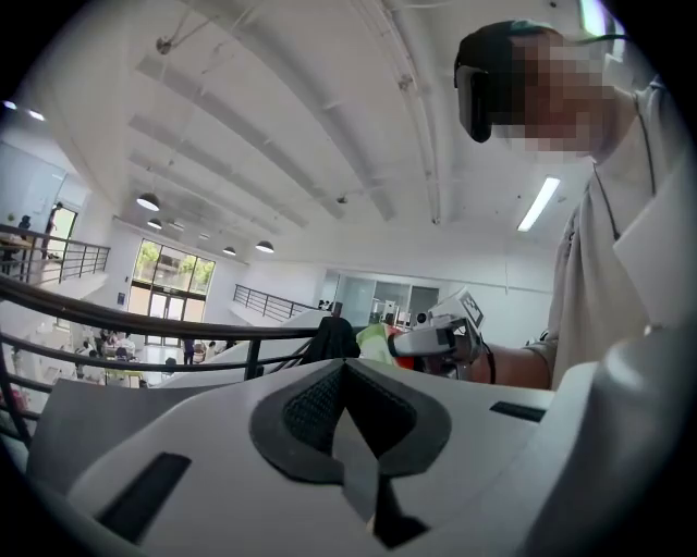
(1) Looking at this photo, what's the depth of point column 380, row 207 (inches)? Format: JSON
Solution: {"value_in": 128.2}
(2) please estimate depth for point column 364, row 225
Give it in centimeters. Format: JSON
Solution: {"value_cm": 418.4}
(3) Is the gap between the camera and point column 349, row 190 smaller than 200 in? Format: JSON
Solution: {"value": true}
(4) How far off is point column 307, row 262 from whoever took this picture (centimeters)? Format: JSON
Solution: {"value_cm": 491.9}
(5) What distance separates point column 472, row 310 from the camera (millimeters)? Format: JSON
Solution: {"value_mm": 216}
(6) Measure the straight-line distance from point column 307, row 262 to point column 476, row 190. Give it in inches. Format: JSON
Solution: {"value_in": 174.8}
